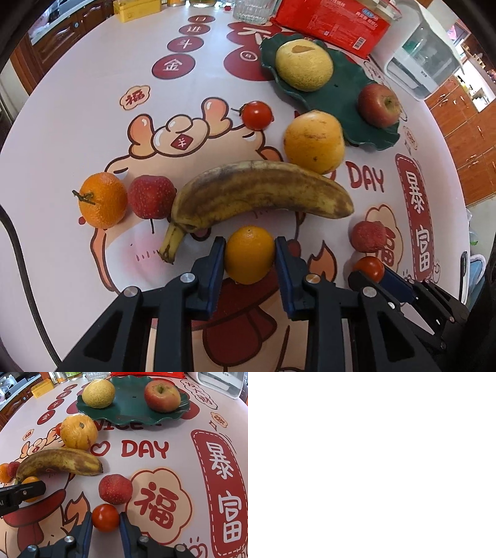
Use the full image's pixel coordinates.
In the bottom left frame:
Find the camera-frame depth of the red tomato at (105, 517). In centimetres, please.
10.9 cm.
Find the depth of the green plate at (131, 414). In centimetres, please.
19.5 cm.
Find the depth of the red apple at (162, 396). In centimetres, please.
14.8 cm.
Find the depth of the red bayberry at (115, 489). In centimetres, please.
11.5 cm.
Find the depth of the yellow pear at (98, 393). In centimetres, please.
18.2 cm.
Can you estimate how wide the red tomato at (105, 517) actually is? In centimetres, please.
2.6 cm.
